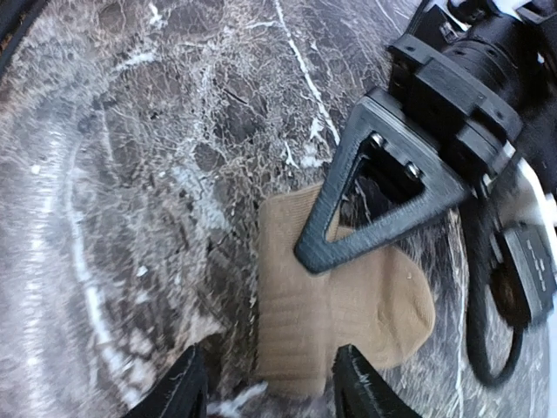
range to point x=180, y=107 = 154 mm
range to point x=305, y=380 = 115 mm
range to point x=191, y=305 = 124 mm
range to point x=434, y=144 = 113 mm
